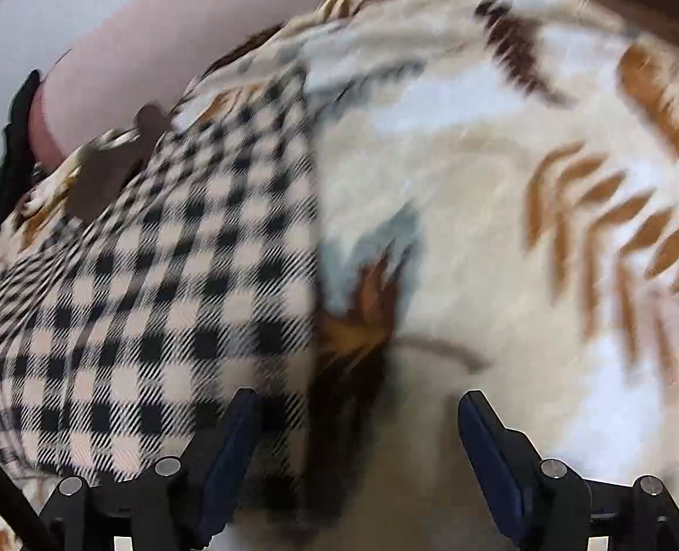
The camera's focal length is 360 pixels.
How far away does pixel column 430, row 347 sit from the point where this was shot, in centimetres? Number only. 13.9
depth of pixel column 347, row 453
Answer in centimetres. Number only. 12.8
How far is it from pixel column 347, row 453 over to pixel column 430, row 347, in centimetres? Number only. 5.4
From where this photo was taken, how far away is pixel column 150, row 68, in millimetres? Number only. 426
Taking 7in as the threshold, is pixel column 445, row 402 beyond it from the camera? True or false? false
